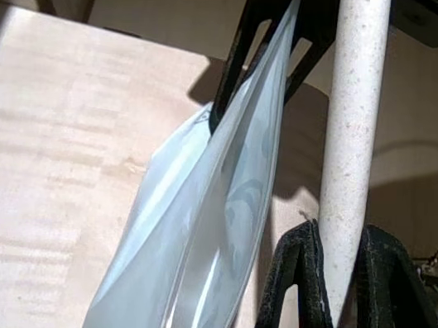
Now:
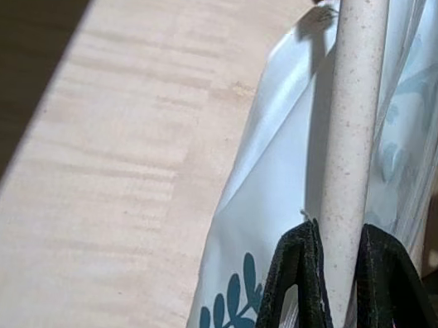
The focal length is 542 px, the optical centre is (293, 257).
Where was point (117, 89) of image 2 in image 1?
[9, 170]
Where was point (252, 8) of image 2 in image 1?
[143, 79]
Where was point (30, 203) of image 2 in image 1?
out of view
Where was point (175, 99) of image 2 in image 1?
[67, 178]
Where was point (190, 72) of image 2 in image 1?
[82, 149]
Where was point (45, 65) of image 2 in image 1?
out of view
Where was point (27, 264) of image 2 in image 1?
out of view
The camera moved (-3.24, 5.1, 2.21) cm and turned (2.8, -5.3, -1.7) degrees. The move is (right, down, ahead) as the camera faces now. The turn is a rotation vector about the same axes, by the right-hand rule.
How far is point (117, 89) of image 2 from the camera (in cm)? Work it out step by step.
In image 1: (9, 170)
Lens distortion: small
With the camera's turn undone = (9, 170) rotated by (-2.8, 5.3, 1.7) degrees = (74, 193)
Disparity in y = 193 - 89 = 104 px
Pixels from centre = 193 - 257 = -64 px
Depth = (focal length * move down - pixels from centre * move ahead) / disparity = (542 * 5.1 - (-64) * 2.21) / 104 = (2764.2 - (-141.44)) / 104 = 2905.64 / 104 = 27.9 cm
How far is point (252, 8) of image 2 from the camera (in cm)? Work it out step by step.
In image 1: (143, 79)
Lens distortion: small
With the camera's turn undone = (143, 79) rotated by (-2.8, 5.3, 1.7) degrees = (202, 108)
Disparity in y = 108 - 8 = 100 px
Pixels from centre = 108 - 257 = -149 px
Depth = (focal length * move down - pixels from centre * move ahead) / disparity = (542 * 5.1 - (-149) * 2.21) / 100 = (2764.2 - (-329.29)) / 100 = 3093.49 / 100 = 30.9 cm
